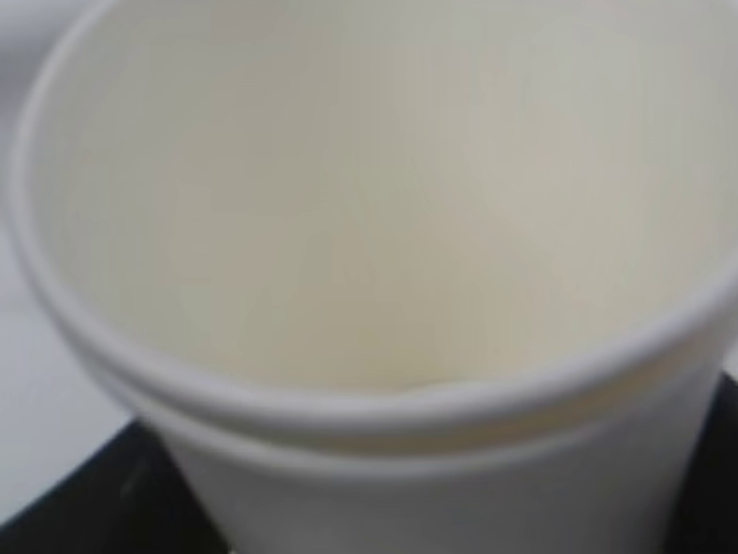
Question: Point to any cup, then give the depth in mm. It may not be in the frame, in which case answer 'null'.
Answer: x=417, y=315, 154 millimeters

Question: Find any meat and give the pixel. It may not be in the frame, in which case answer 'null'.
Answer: null

